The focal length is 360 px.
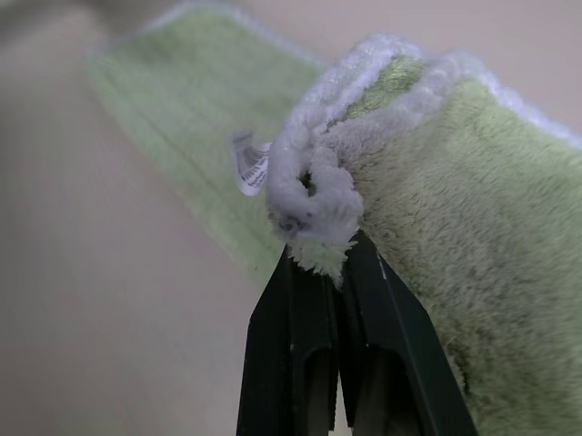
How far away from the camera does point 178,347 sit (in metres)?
0.141

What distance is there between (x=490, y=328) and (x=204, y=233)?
0.122 metres

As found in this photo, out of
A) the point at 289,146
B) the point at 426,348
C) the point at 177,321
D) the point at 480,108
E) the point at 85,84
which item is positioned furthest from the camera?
the point at 85,84

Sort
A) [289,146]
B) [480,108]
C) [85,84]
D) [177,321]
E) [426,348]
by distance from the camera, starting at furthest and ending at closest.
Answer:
[85,84]
[177,321]
[480,108]
[289,146]
[426,348]

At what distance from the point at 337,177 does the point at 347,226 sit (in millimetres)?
10

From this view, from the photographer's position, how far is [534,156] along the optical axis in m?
0.104

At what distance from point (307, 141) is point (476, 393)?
0.217 ft

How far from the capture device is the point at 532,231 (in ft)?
0.300

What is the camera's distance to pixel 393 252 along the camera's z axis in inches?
3.70

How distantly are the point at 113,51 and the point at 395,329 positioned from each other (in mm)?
282

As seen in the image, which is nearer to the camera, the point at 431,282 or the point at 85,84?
the point at 431,282

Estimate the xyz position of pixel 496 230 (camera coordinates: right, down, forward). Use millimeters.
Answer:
(54, 3, 93)

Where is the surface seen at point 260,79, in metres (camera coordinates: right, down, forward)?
(-0.017, -0.085, 0.219)

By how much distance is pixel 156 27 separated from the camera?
0.267 metres

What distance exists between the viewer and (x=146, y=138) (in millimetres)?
205

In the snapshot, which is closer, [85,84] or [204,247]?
[204,247]

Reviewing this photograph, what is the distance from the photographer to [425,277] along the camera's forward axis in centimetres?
8.9

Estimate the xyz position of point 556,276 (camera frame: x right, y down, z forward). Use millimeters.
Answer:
(63, 14, 84)

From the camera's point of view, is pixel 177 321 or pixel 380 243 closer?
pixel 380 243

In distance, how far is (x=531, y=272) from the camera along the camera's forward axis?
3.34 inches

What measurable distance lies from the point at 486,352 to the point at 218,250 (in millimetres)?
112

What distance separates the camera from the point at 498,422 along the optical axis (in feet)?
0.238
